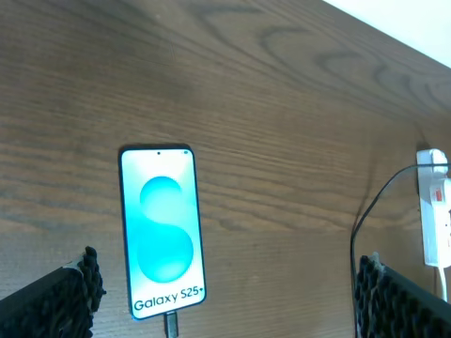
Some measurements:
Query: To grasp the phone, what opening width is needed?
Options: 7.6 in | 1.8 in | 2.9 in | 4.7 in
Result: 2.9 in
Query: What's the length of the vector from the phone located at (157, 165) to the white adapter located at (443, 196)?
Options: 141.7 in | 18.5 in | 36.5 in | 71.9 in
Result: 18.5 in
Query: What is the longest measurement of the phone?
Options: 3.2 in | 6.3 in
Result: 6.3 in
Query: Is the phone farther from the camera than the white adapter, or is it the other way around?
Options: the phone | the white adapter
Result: the white adapter
